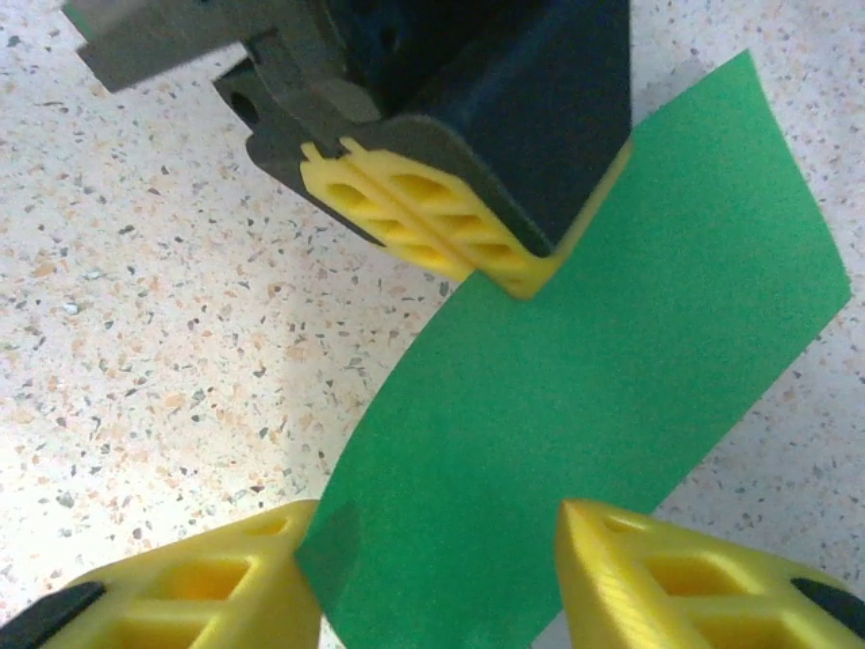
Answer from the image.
Prompt: Would the gripper have to move left or right to meet the green paper sheet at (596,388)?
Response: right

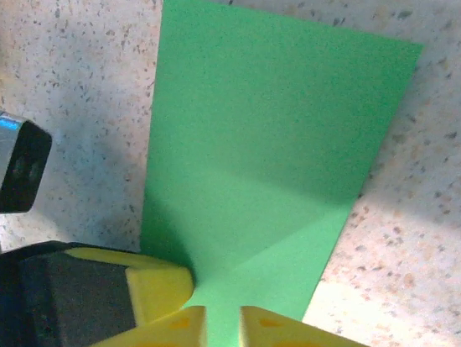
Prompt: Would the gripper have to move left or right to meet the green sheet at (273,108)?
Response: right

